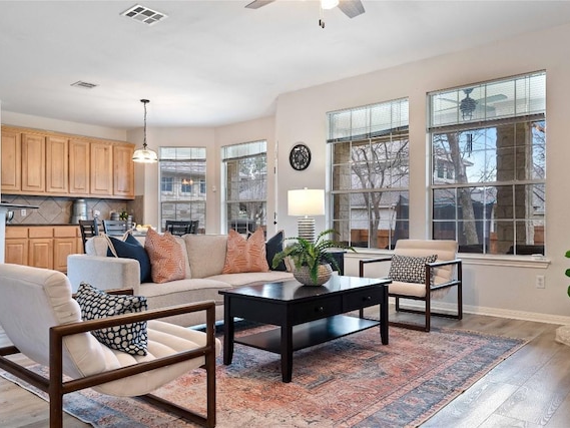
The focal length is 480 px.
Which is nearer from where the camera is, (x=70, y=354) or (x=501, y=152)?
(x=70, y=354)

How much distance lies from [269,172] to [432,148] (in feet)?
10.8

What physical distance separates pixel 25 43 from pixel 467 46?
4.54 metres

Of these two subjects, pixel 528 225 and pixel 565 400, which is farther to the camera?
pixel 528 225

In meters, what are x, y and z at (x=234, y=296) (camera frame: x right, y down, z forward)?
(-0.34, 0.56, 3.25)

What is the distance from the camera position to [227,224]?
8930mm

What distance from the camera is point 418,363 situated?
326cm

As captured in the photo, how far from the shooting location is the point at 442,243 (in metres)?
4.76

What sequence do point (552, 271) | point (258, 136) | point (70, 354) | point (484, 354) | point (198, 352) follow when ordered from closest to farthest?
1. point (70, 354)
2. point (198, 352)
3. point (484, 354)
4. point (552, 271)
5. point (258, 136)

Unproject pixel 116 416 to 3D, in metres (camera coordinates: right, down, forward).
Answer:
(-0.86, 1.03, 2.44)

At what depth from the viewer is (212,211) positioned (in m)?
9.04

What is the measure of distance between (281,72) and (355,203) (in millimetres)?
1888

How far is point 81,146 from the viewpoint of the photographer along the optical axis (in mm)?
8410

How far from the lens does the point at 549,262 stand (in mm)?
4504

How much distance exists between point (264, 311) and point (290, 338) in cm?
27

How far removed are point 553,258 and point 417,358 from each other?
2.07m

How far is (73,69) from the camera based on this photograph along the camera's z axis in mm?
5680

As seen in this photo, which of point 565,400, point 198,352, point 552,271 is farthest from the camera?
point 552,271

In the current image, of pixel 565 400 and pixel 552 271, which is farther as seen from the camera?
pixel 552 271

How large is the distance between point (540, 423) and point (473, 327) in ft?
6.86

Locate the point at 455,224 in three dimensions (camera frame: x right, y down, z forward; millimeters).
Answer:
(1894, 111, 5252)

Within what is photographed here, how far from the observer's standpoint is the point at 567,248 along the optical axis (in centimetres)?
441

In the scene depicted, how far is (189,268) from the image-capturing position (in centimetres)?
454
